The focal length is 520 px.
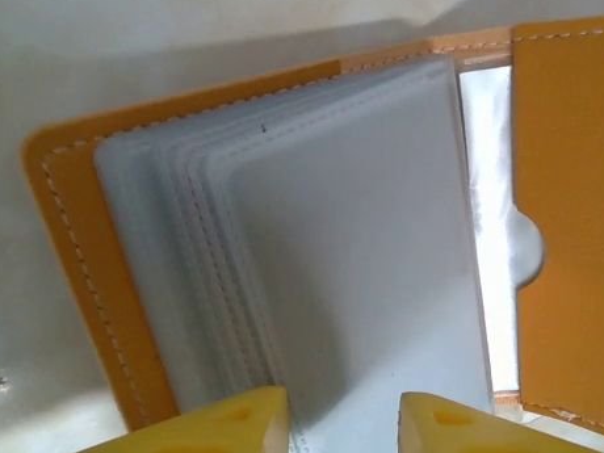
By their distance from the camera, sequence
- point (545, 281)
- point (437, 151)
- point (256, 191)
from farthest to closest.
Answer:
point (545, 281) → point (437, 151) → point (256, 191)

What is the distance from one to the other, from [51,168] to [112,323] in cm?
2.7

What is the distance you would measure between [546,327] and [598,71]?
0.065 metres

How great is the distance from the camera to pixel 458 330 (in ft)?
0.386

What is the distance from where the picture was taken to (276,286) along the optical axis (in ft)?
0.286

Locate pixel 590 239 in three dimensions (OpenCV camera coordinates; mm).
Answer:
(65, 3, 112)

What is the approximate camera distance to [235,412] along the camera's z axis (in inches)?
3.22

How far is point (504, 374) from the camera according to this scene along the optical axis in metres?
0.141

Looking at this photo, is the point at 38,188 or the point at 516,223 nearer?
the point at 38,188

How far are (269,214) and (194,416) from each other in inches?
1.30

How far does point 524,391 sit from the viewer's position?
0.141m

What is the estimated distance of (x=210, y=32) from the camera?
0.095 meters

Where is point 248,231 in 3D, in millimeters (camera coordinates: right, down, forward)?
(-8, 1, 82)

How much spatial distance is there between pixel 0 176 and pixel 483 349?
10.9 cm

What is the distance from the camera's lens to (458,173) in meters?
0.109

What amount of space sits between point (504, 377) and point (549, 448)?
0.079 metres

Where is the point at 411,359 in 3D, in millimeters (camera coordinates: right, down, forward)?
(24, 29, 110)

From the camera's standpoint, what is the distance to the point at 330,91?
91 millimetres

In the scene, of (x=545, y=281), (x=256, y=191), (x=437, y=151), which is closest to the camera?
(x=256, y=191)

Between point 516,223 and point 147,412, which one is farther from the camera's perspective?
point 516,223

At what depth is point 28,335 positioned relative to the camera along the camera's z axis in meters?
0.098

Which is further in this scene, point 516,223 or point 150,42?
point 516,223
